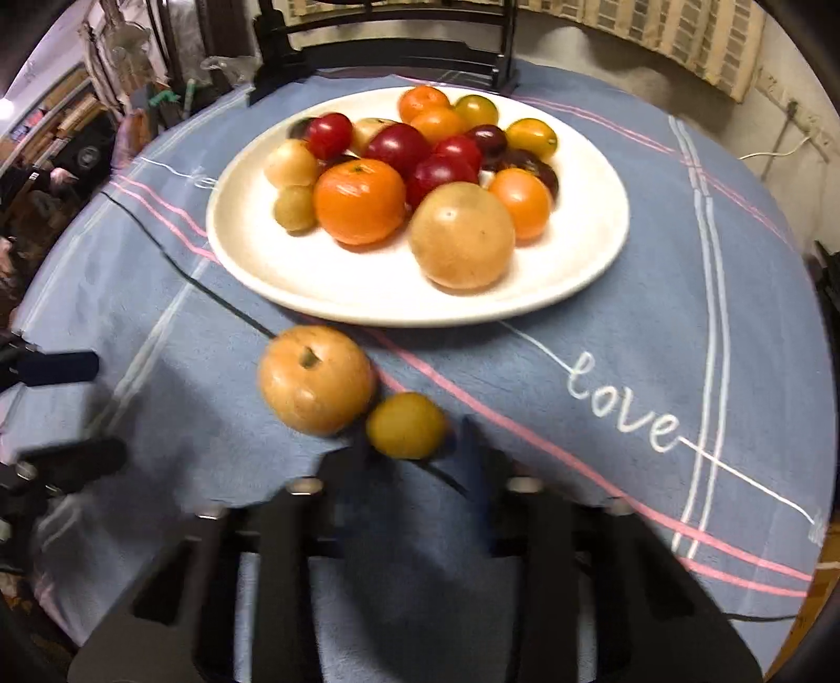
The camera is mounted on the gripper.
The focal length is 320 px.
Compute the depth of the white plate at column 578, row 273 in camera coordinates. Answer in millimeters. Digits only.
115

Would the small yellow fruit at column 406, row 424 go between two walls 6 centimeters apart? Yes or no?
Yes

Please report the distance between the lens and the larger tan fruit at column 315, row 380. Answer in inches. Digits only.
4.4

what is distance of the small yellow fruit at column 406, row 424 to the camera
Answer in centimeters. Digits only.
10.8

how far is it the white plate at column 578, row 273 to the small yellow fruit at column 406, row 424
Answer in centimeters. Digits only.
8.8

